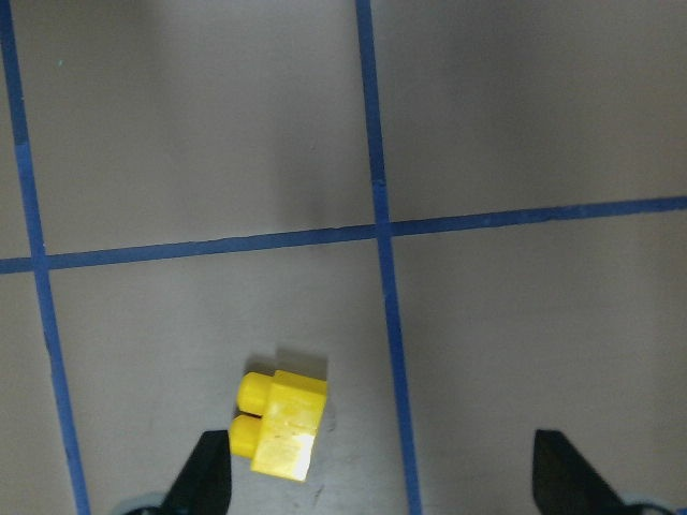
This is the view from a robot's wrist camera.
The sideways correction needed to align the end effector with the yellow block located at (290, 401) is 49 mm to the left.
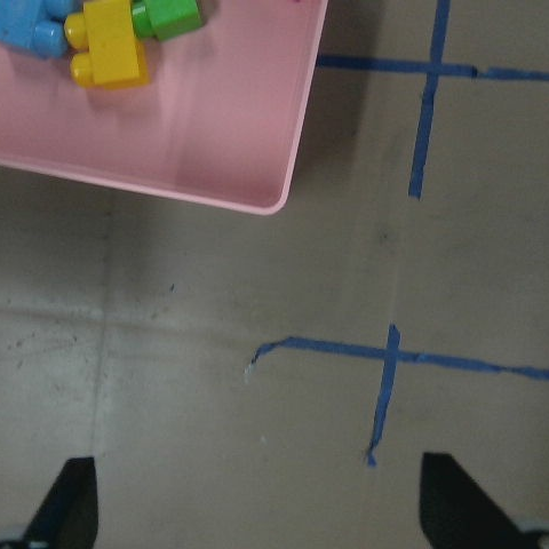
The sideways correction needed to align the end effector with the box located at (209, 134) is 18 mm to the left.
